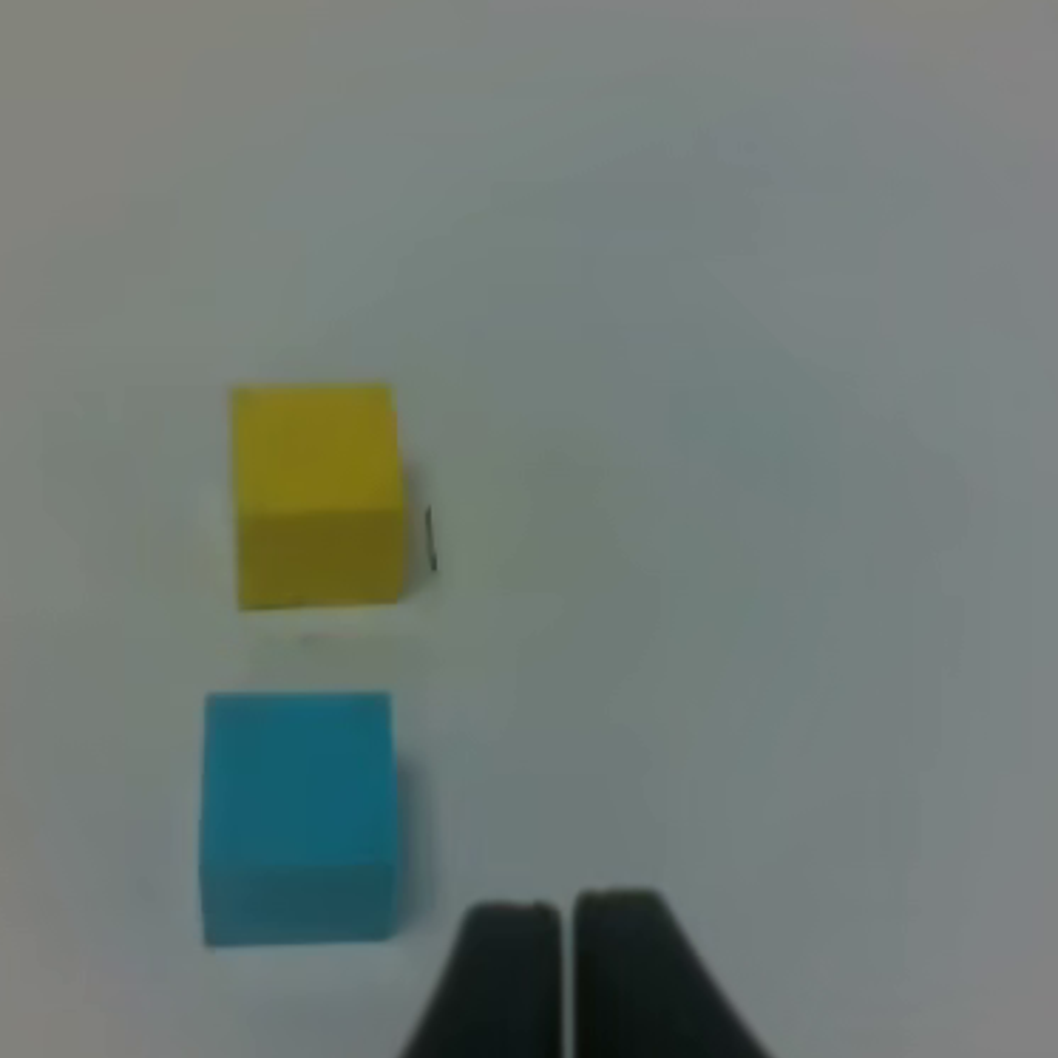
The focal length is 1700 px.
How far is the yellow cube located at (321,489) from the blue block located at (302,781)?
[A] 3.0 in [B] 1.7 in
A
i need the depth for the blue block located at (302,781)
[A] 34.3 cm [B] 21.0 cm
A
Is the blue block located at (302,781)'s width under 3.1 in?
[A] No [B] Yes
B
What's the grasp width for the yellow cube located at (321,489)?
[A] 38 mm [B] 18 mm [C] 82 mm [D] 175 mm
A
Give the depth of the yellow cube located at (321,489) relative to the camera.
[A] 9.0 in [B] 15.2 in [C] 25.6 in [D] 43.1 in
B
